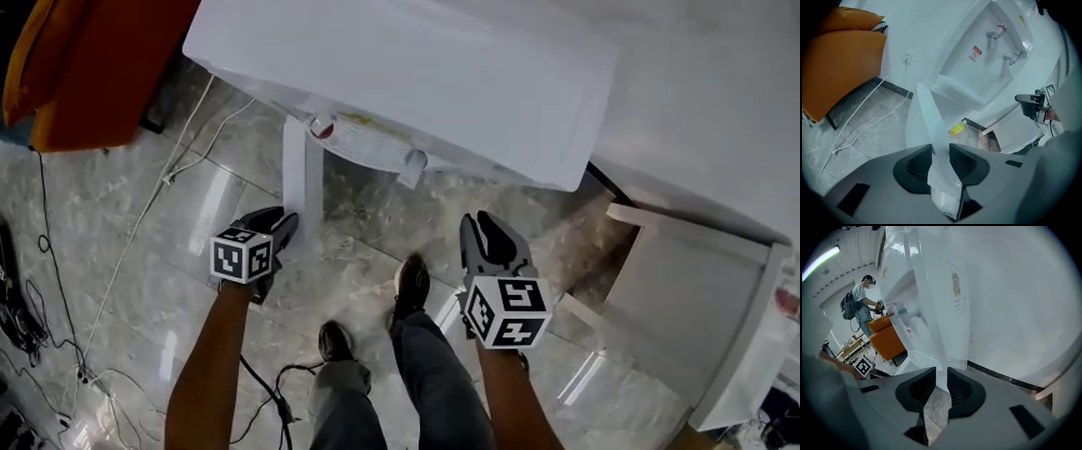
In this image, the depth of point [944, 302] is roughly one hundred twenty-five millimetres.
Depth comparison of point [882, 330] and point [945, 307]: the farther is point [882, 330].
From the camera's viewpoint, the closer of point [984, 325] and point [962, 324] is point [962, 324].
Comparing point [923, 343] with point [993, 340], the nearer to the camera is point [923, 343].
